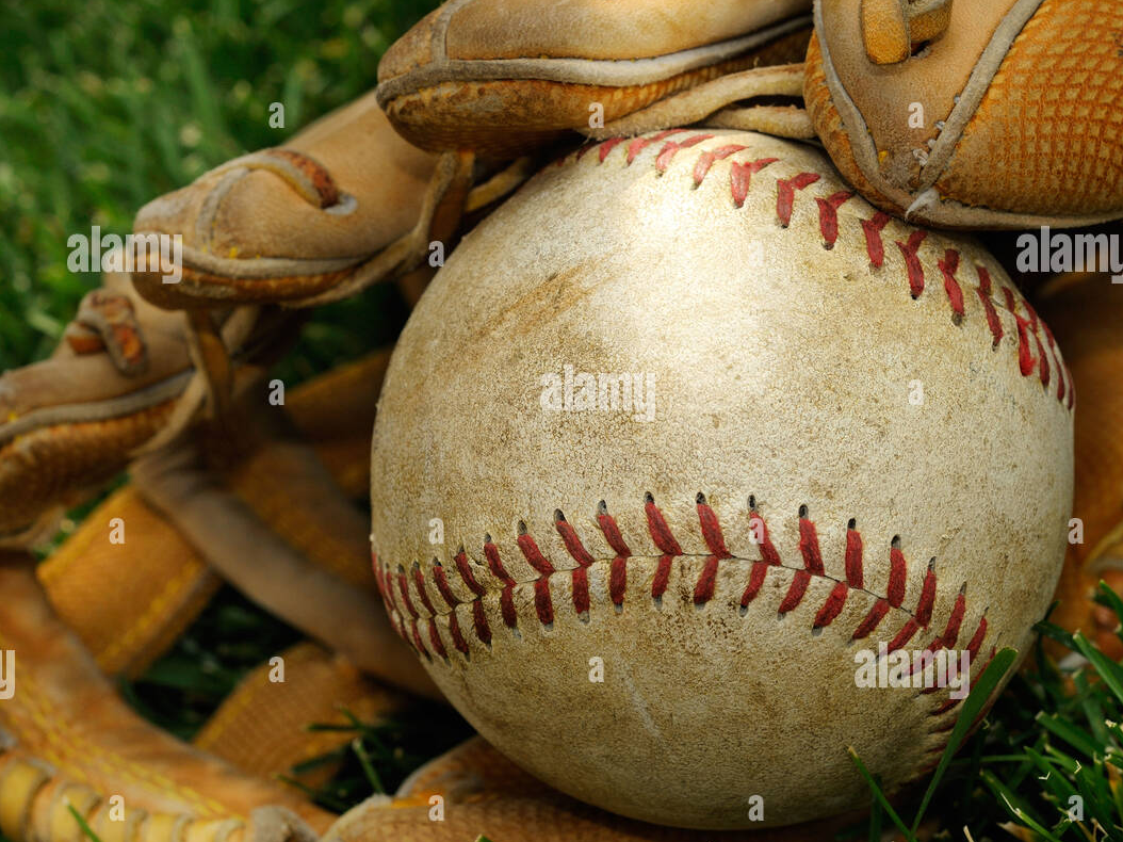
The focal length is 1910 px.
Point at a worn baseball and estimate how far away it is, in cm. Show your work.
Position in the image: (716, 480)
Edge pixels: (377, 419), (1064, 540)
Apparent size = sqrt((1064 - 377)**2 + (540 - 419)**2) = 698 px
True size ~ 7.3 cm
Depth = focal length * true size / apparent size = 1910 * 7.3 / 698 = 20.0 cm
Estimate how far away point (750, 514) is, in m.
0.193
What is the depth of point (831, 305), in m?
0.198
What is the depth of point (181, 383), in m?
0.260
